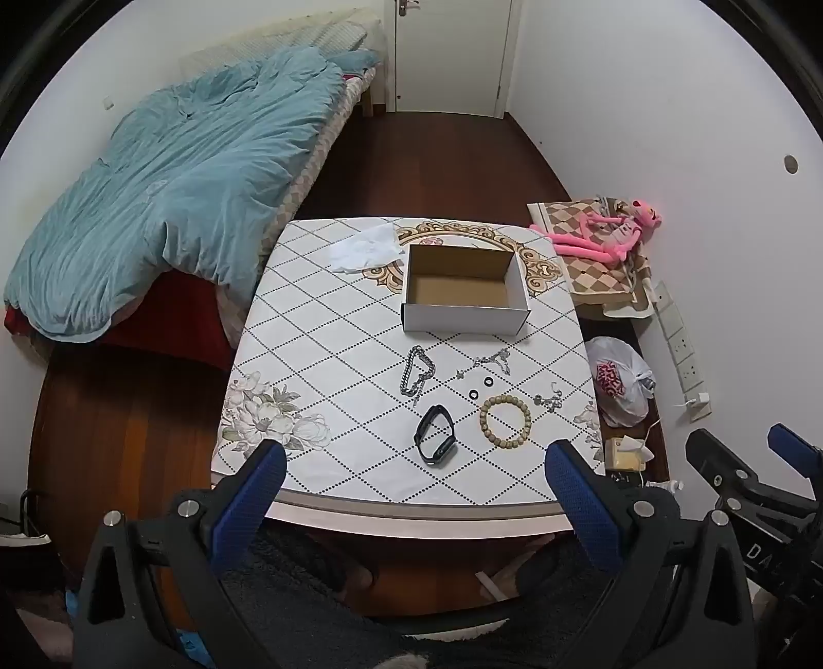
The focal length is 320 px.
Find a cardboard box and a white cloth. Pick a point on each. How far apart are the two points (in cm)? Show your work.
Cardboard box: at (455, 288), depth ≈ 51.9 cm
White cloth: at (375, 247), depth ≈ 55.5 cm
Difference across the image ≈ 16.4 cm
Depth difference = 55.5 − 51.9 = 3.6 cm
Straight-line distance = √(difference across the image² + depth difference²) = √(16.4² + 3.6²) = 16.8 cm
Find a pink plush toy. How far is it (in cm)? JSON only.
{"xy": [641, 217], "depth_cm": 74.2}
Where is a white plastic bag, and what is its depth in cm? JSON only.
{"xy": [624, 380], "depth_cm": 73.0}
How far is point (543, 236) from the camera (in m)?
0.60
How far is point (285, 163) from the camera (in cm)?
59.5
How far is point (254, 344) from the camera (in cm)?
46.2
